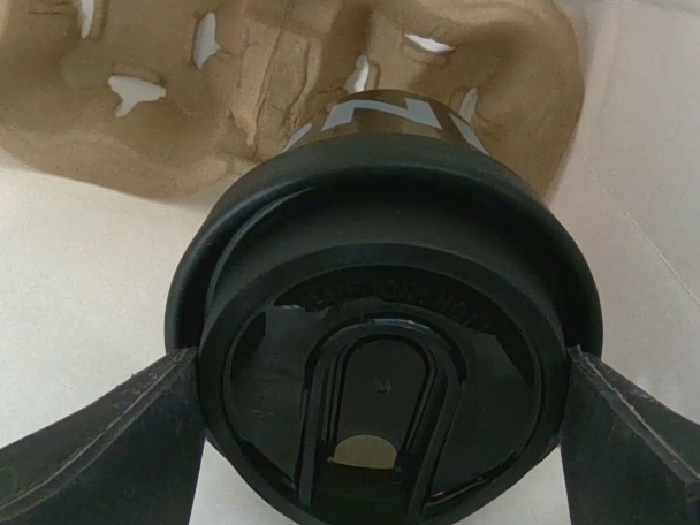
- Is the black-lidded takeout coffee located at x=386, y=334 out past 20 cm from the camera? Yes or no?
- no
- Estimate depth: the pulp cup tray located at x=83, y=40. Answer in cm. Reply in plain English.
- The camera sees the pulp cup tray located at x=83, y=40 at a depth of 29.8 cm.
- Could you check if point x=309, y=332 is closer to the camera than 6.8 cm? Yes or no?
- no
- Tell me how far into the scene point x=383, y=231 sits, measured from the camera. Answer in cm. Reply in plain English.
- Point x=383, y=231 is at a depth of 12.7 cm.
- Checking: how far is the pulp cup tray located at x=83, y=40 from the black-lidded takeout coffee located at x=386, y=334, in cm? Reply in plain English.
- The pulp cup tray located at x=83, y=40 and the black-lidded takeout coffee located at x=386, y=334 are 22.1 cm apart.
